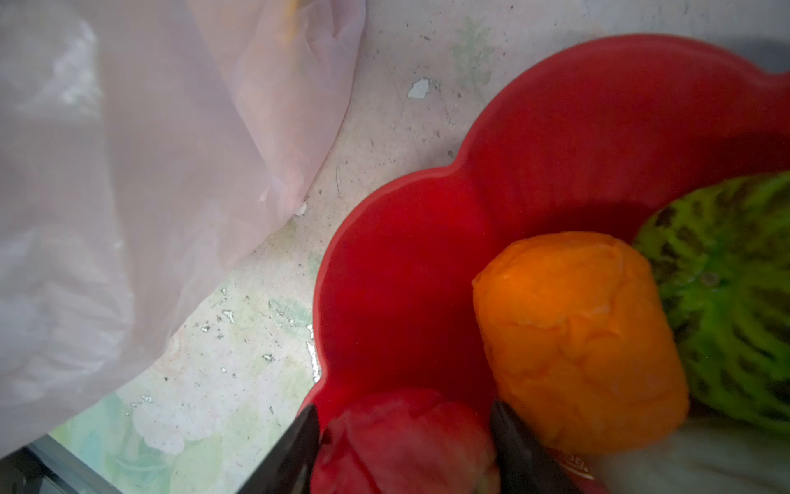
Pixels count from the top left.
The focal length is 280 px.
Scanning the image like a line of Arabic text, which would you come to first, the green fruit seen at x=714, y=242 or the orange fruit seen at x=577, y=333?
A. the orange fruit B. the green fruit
B. the green fruit
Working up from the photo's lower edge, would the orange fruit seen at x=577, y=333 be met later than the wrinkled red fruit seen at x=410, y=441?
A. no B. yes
B. yes
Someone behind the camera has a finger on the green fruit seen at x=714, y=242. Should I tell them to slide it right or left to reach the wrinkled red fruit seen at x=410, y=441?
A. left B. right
A. left
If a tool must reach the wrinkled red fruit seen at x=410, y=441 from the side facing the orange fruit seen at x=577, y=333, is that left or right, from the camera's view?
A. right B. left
A. right
